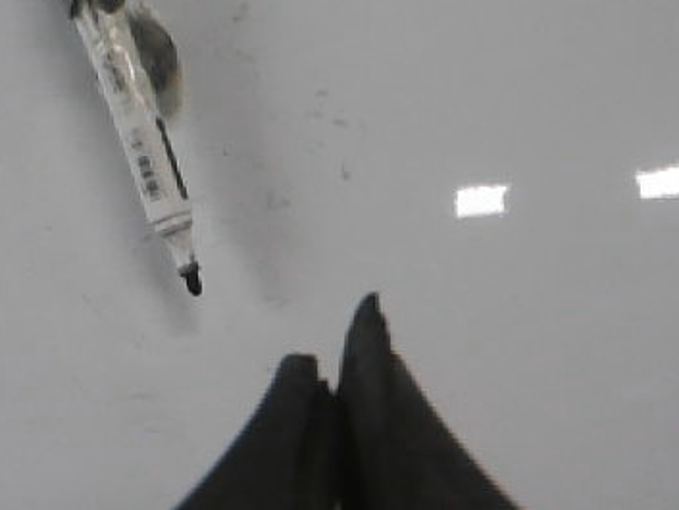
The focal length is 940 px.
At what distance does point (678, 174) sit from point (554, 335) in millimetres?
69

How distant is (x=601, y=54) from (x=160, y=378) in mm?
189

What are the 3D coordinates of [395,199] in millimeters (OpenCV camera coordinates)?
(19, -19, 326)

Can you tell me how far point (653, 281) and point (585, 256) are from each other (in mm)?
24

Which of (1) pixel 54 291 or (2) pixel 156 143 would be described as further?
(1) pixel 54 291

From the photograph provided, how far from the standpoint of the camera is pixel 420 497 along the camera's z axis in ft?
0.266

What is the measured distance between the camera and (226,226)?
1.081ft

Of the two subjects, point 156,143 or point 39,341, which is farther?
point 39,341

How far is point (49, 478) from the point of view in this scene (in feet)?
1.092

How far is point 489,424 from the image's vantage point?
12.72 inches

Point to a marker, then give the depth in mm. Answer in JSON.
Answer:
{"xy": [120, 76], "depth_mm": 306}

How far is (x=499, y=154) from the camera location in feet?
1.063

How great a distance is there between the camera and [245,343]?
1.078 feet

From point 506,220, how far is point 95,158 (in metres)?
0.146

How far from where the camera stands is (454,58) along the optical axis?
325 mm

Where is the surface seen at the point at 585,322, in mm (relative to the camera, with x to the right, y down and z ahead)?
(84, 23, 321)

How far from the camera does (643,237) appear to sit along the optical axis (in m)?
0.321
